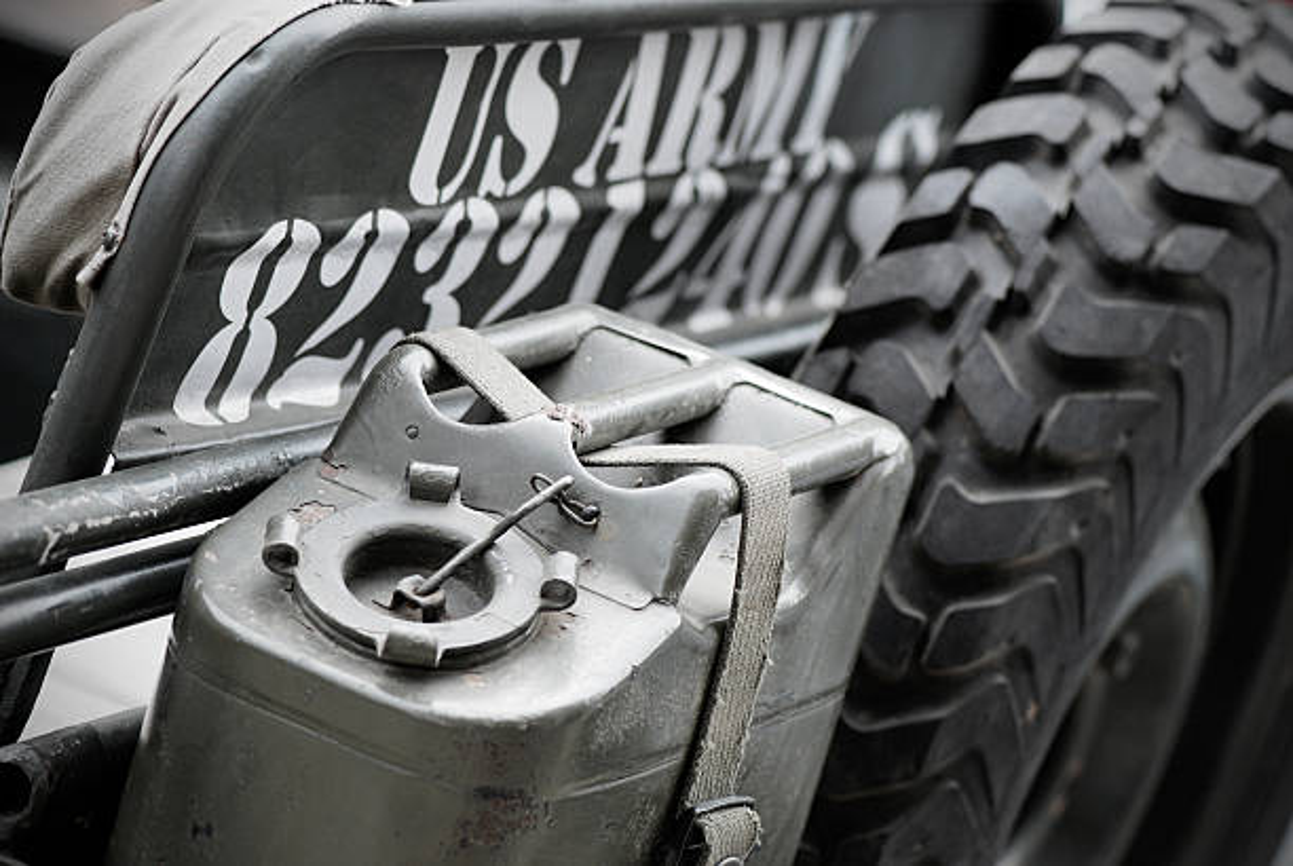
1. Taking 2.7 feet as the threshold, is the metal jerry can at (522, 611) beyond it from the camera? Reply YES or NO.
YES
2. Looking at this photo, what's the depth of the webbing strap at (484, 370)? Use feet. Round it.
4
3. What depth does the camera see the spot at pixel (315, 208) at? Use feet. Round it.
5
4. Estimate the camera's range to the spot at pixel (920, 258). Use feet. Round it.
5
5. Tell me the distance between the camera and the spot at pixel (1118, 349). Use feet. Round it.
5
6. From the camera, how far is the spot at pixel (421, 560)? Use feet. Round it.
4
